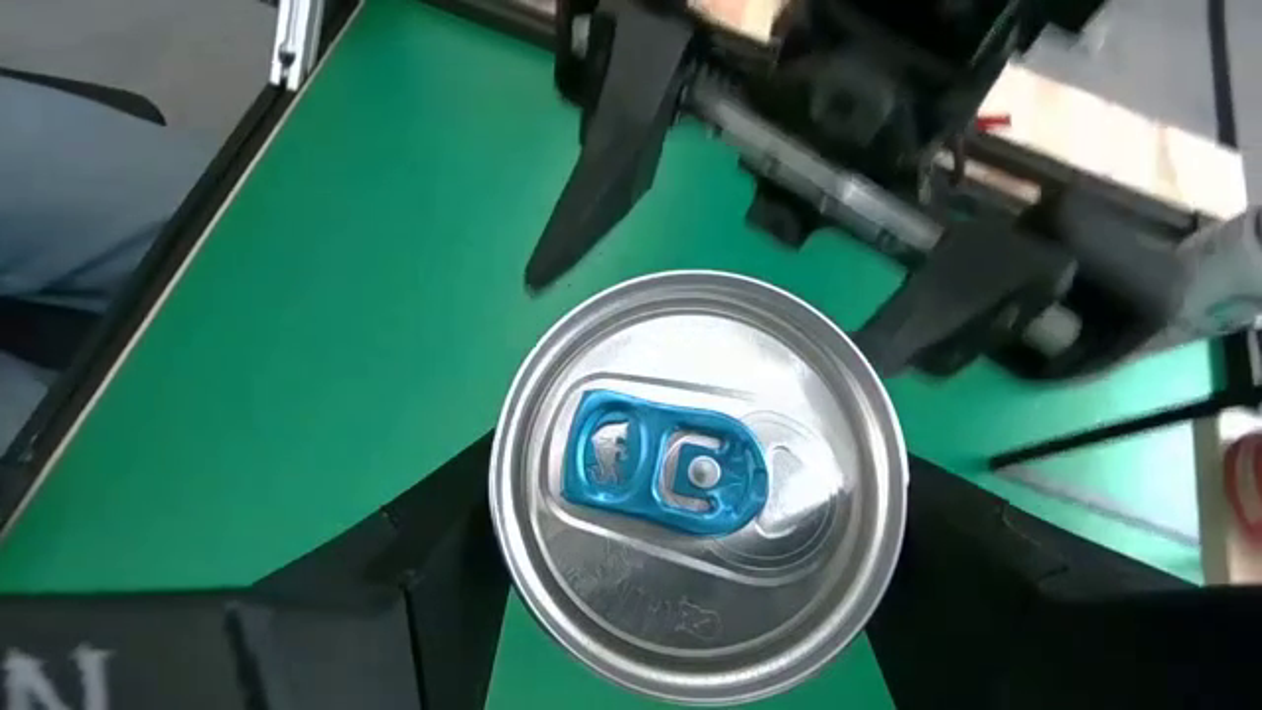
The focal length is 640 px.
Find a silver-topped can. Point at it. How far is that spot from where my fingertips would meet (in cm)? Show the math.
Where the fingertips would meet: pixel (690, 460), depth ≈ 10.9 cm
Silver-topped can: pixel (699, 460), depth ≈ 8.0 cm
Forward = object depth - fingertip depth = 8.0 - 10.9 = -2.9 cm
Right of the fingertips ≈ -0.2 cm
Down from the fingertips ≈ -0.5 cm
Straight-line distance = sqrt(forward^2 + right^2 + down^2) = sqrt((-2.9)^2 + (-0.2)^2 + (-0.5)^2) = 2.9 cm
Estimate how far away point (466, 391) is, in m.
0.38
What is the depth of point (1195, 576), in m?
0.42
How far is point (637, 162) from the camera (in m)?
0.18
